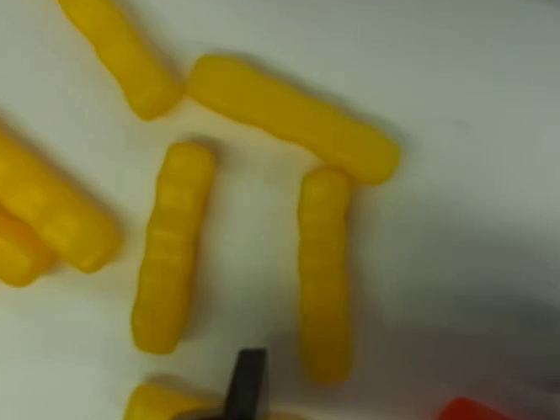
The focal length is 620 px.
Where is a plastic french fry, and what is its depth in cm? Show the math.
Pixel: (6, 170)
Edges: (1, 205), (40, 158)
Apparent span = √((40 - 1)² + (205 - 158)²) = 61 px
Actual span ≈ 1.5 cm
Depth = focal length · actual span / apparent span = 620 · 1.5 / 61 = 15.2 cm
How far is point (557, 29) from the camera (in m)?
0.150
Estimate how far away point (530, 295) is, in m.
0.166
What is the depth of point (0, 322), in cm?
16.7
